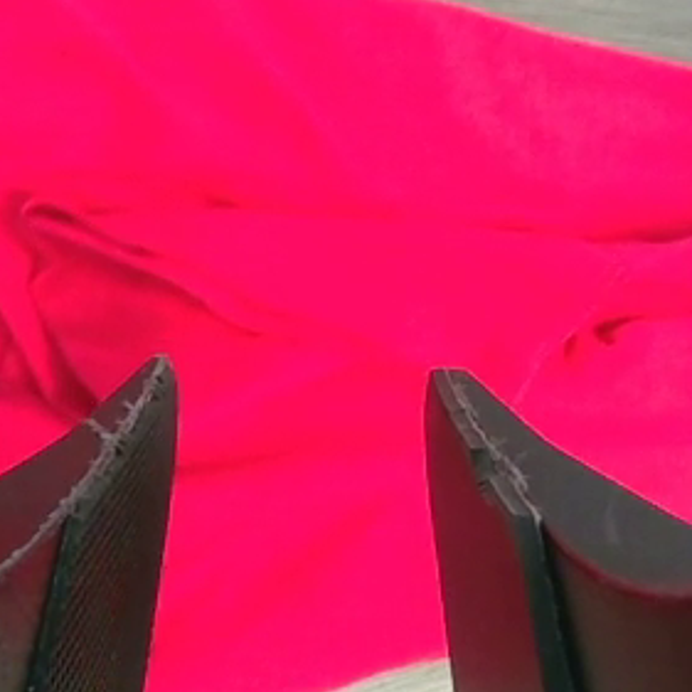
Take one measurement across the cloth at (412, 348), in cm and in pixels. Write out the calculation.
True size ≈ 22.5 cm
Endpoints: (320, 690), (501, 20)
Size in the image = √((501 - 320)² + (690 - 20)²) = 694 px
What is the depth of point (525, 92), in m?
0.340
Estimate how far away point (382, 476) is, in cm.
28.1
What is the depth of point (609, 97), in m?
0.361
